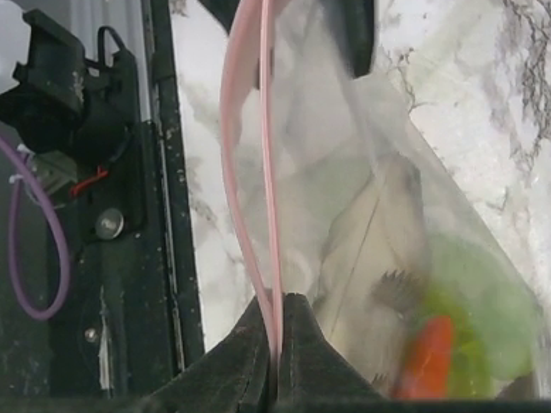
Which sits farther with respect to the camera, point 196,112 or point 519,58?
point 196,112

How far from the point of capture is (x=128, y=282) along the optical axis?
1.628 ft

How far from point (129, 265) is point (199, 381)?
433mm

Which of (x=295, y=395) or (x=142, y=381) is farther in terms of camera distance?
(x=142, y=381)

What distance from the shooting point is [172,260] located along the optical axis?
0.49 m

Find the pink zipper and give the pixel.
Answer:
(254,101)

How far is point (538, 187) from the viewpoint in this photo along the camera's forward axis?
38.7 cm

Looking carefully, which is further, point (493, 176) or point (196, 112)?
point (196, 112)

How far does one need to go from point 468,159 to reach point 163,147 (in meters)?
0.28

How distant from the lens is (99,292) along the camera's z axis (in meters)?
0.50

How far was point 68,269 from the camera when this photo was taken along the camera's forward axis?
20.44 inches

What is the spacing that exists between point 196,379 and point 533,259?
34.4cm

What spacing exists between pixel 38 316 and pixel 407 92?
1.255 ft

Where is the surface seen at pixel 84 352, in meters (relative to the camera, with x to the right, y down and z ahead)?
(-0.167, 0.128, 0.489)

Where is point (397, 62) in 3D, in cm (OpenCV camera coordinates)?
(10.2, -12.0, 46.4)

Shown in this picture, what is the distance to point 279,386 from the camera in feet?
0.28

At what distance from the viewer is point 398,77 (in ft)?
1.51

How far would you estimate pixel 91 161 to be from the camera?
527mm
